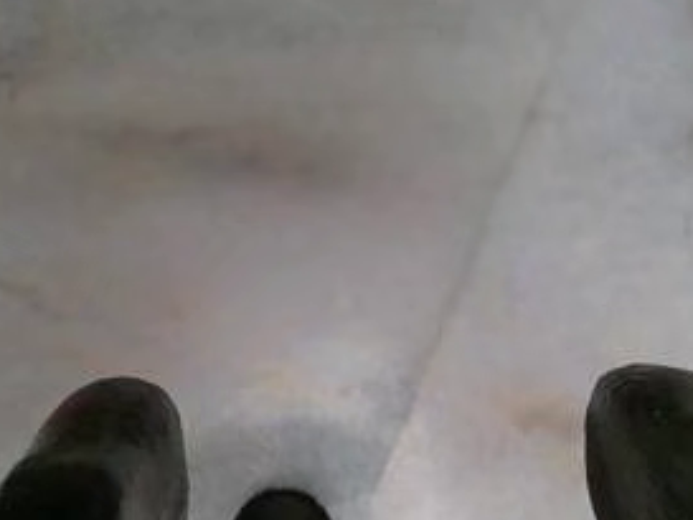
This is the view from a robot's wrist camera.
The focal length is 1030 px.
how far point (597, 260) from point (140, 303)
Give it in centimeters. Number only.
29.3
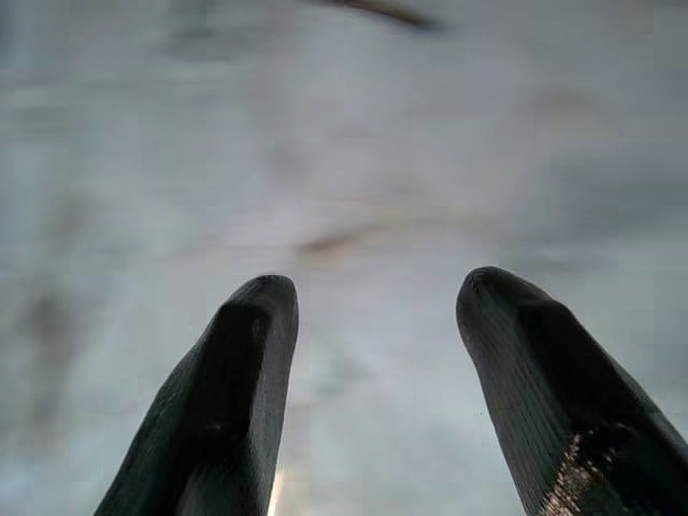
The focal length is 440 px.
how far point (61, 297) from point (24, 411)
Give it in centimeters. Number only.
30.1
